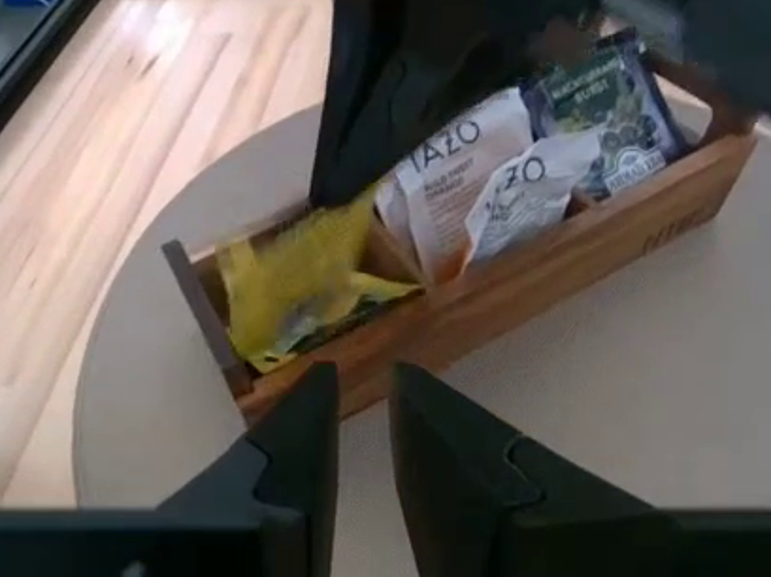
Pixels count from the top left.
Prompt: To place the wooden box seen at (466, 310) at the packet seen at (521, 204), would a person move it down or up in the picture?
Response: up

Prompt: Can you confirm whether the packet is to the right of the gripper?
Response: yes

Prompt: is the wooden box seen at (466, 310) left of the gripper?
Response: no

Prompt: Does a 8.7 centimetres forward stroke of the gripper carry the fingertips past the packet?
Response: no

